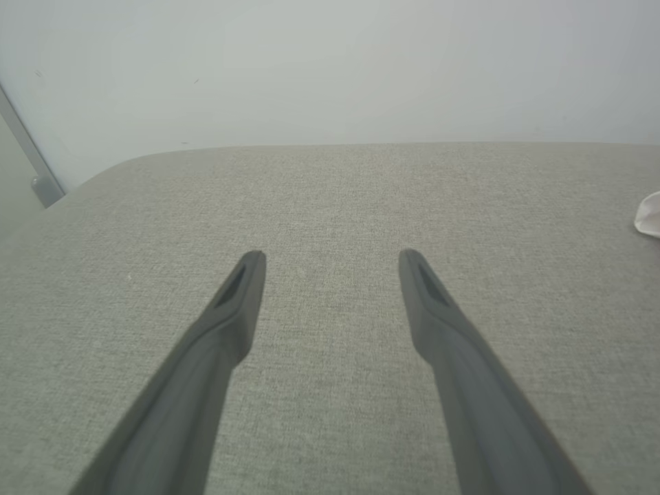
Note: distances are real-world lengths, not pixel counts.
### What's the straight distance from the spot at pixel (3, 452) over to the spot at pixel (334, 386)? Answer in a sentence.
It's about 16.5 cm.

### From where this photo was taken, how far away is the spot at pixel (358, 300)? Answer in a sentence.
Its depth is about 20.5 cm.

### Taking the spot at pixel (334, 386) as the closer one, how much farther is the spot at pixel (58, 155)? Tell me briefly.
About 54.6 cm.

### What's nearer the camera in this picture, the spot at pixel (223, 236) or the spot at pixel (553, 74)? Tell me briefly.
Closer: the spot at pixel (223, 236)

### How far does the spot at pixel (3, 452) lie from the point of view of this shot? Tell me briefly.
Depth: 16.2 cm.

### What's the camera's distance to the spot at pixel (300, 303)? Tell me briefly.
Looks like 20.8 cm.

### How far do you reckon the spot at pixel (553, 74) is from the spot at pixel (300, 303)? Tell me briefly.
Somewhere around 55.1 cm.

